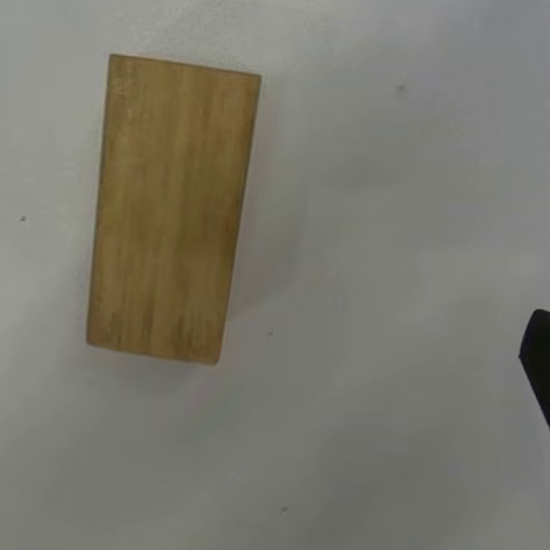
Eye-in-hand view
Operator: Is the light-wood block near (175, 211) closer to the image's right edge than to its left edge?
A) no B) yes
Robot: A
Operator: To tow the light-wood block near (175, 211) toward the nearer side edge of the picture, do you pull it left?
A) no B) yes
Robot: B
